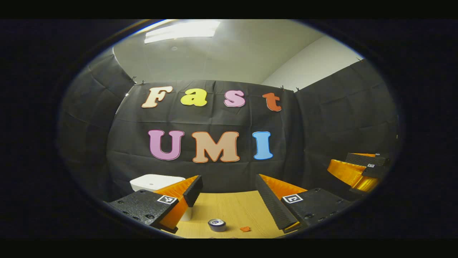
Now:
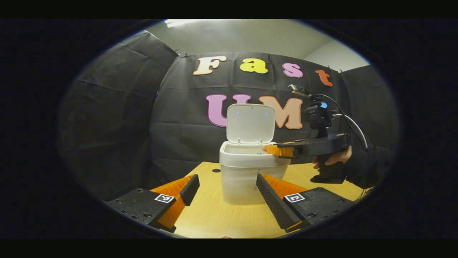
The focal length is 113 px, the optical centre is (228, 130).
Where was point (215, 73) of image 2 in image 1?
[158, 107]
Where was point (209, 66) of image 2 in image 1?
[156, 99]
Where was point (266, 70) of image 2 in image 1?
[205, 102]
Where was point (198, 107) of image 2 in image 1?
[142, 140]
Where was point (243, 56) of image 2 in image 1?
[188, 86]
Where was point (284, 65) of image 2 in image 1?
[226, 93]
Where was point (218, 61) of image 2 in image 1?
[165, 92]
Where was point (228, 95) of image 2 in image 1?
[166, 131]
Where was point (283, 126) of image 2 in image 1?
[218, 160]
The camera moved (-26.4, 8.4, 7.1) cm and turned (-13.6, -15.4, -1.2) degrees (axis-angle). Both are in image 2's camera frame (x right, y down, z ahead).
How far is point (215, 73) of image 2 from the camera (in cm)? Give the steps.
Match in image 1: (158, 107)
Lens distortion: too large to triangulate
Depth by eye ≈ 81.1 cm
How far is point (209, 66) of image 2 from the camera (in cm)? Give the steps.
Match in image 1: (156, 99)
Lens distortion: too large to triangulate
Depth by eye ≈ 82.1 cm
